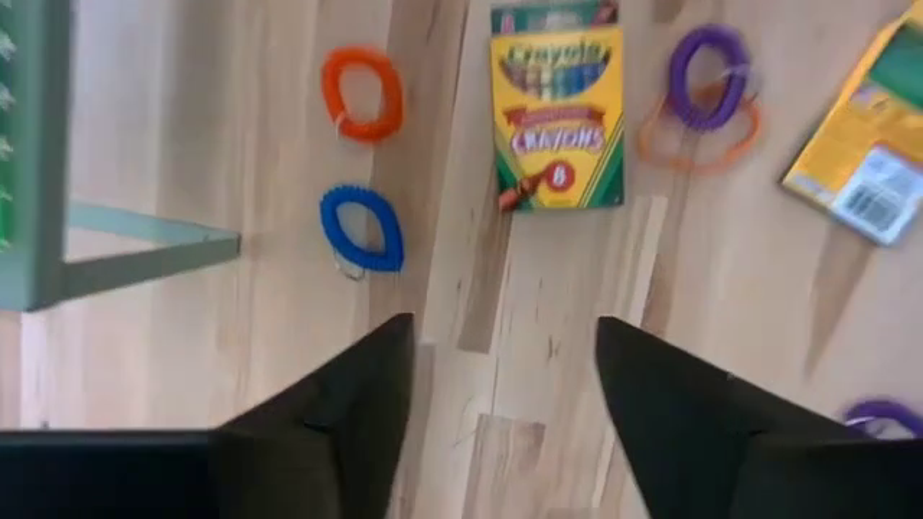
**Measure the width of the orange coil at column 351, row 56 from the image. Use inches.**
1.8 in

**Camera-to-orange coil at column 351, row 56 range, in inches?**
10.4 in

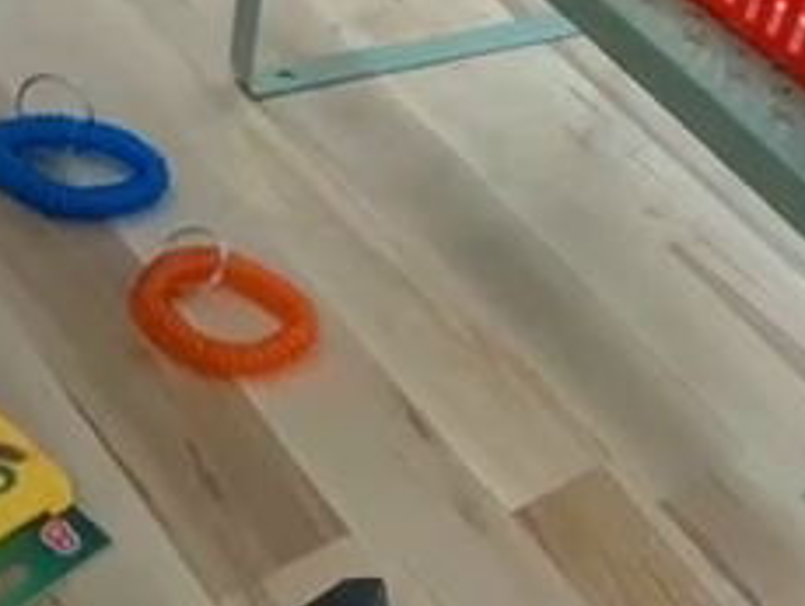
**Camera-to-orange coil at column 180, row 271 range, in inches?**
14.2 in

